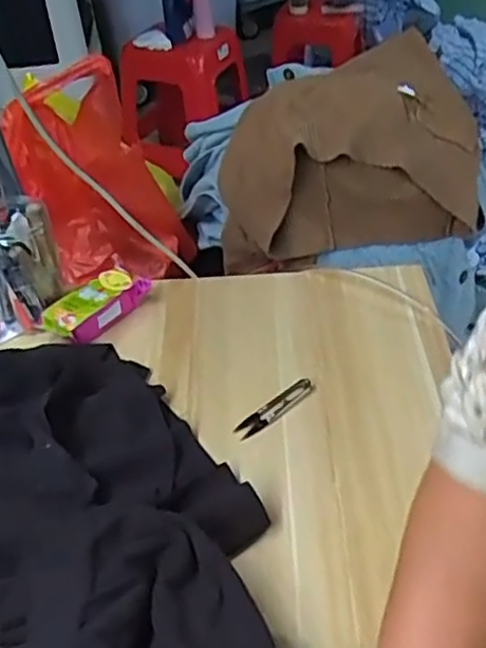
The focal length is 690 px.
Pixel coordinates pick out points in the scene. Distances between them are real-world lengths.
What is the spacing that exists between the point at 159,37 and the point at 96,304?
1616mm

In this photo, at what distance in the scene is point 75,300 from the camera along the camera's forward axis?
842 millimetres

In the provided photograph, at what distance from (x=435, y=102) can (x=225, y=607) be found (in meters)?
0.75

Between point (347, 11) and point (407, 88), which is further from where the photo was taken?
point (347, 11)

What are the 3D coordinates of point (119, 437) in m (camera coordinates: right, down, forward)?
(-0.121, 0.111, 0.695)

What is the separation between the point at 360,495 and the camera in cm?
67.4

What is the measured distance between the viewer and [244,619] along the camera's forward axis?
0.55 m

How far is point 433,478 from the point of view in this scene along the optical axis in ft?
1.35

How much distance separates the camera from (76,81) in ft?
3.10

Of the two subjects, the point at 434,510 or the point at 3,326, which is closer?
the point at 434,510

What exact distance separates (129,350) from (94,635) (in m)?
0.36

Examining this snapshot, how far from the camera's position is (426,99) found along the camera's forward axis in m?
0.97

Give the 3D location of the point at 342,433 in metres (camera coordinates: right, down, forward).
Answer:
(0.104, 0.115, 0.728)

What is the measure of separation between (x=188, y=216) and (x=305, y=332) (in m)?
0.37

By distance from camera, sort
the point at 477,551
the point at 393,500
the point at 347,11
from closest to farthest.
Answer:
1. the point at 477,551
2. the point at 393,500
3. the point at 347,11

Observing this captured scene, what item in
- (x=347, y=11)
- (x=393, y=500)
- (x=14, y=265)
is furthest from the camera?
(x=347, y=11)

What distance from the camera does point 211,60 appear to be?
7.154ft

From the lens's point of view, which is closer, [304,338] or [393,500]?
[393,500]

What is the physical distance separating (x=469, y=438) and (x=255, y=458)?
345mm

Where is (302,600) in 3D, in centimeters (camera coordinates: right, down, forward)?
(5.1, 23.4, 59.8)

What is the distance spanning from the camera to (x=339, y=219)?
979mm

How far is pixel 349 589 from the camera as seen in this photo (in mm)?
602

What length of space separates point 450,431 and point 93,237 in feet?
2.48
